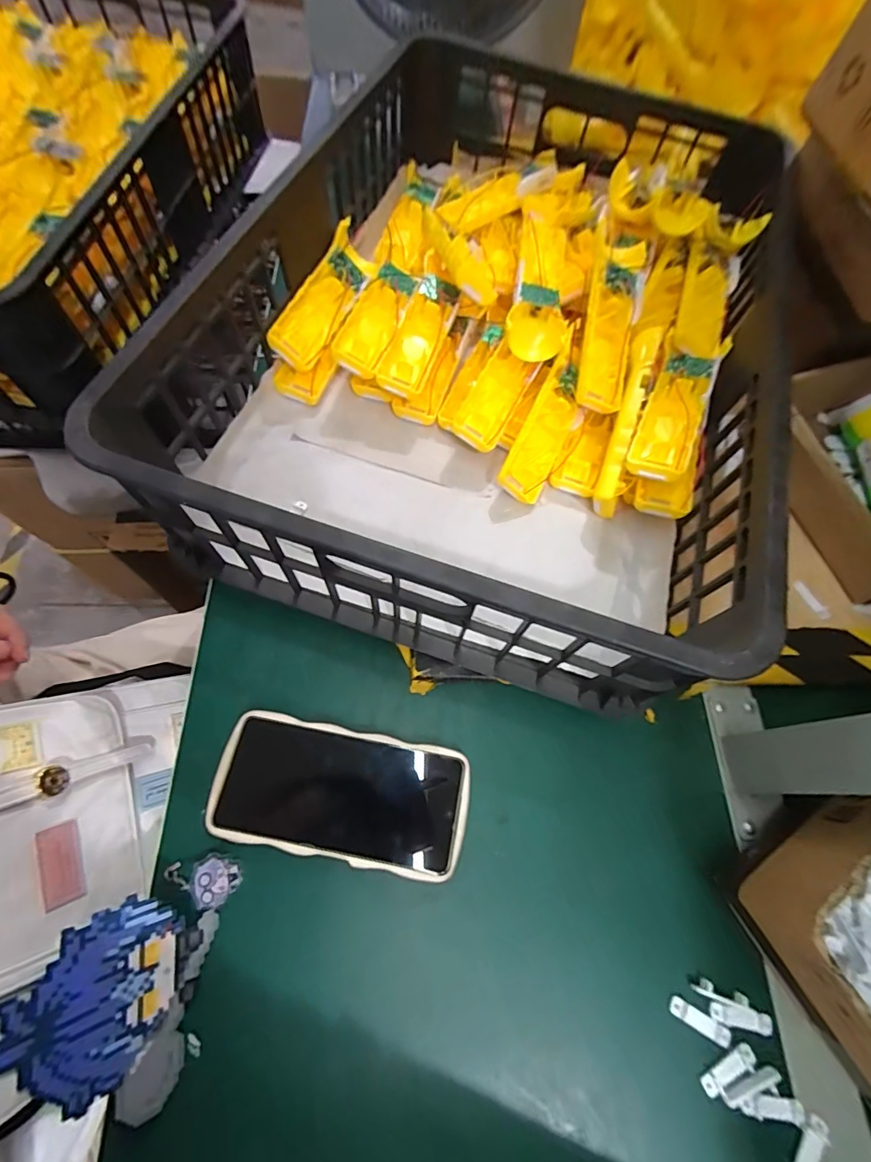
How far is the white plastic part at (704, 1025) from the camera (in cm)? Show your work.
Opposite edges: (669, 1002), (731, 1042)
True size ≈ 4.6 cm
Size in pixels = √((731 − 669)² + (1042 − 1002)²) = 74 px
Focal length ≈ 470 px
Depth = focal length × true size / size in pixels = 470 × 4.6 / 74 = 29.2 cm
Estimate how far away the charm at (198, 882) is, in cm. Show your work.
Opposite edges: (172, 863), (219, 910)
True size ≈ 4.3 cm
Size in pixels = √((219 − 172)² + (910 − 863)²) = 66 px
Depth = focal length × true size / size in pixels = 470 × 4.3 / 66 = 30.6 cm
